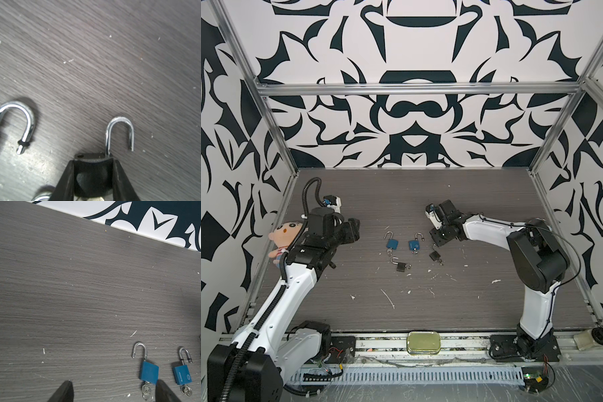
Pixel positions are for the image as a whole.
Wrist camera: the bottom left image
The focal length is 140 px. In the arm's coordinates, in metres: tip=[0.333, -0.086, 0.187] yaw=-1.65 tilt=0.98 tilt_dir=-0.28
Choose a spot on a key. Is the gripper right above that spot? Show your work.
Key: pixel (146, 389)
Where the gripper would land: (82, 389)
Offset right in the picture: about 0.126 m
Offset up in the picture: about -0.002 m
Picture right, in the arm's axes = (cos(yaw), sin(yaw)) = (cos(-1.65), sin(-1.65)) = (-0.079, -0.997)
Picture up, in the arm's axes = (-sin(yaw), cos(yaw)) = (0.997, -0.079)
Move = offset right * picture right + offset up * picture up = 0.126 * (-0.079, -0.997) + (-0.002) * (0.997, -0.079) = (-0.012, -0.125) m
Goal = tip + move = (0.333, -0.086) + (-0.012, -0.125) = (0.321, -0.211) m
Distance to move = sqrt((-0.012)^2 + (-0.125)^2) = 0.126 m
Lined up (within 0.02 m)? 0.126 >= 0.02, so no
